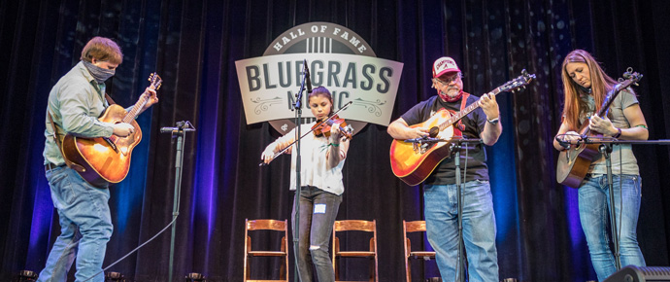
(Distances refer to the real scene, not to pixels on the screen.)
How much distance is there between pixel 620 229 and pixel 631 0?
12.5 ft

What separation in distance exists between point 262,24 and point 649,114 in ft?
14.3

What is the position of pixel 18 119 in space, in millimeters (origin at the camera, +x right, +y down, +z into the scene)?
(-3492, -241, 5895)

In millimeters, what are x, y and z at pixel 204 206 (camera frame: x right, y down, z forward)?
(-1430, 718, 5844)

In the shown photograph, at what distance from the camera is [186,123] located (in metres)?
3.73

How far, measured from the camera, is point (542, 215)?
18.8ft

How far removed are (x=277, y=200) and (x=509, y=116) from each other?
2.77m

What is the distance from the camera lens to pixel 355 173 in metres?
5.95

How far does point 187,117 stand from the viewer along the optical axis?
5.99m

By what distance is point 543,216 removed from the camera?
5.71m

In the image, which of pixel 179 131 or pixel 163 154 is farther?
pixel 163 154

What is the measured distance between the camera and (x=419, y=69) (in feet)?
20.2

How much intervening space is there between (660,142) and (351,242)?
338cm

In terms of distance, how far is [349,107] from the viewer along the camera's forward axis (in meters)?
6.05

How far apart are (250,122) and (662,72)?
4.46 metres

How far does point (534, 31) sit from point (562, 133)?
9.70 feet

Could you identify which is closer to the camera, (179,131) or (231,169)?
(179,131)

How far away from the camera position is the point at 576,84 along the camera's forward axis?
366cm

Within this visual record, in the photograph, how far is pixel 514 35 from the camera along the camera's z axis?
622 centimetres

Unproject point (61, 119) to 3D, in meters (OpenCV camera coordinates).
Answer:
(-1.84, -0.15, 3.58)
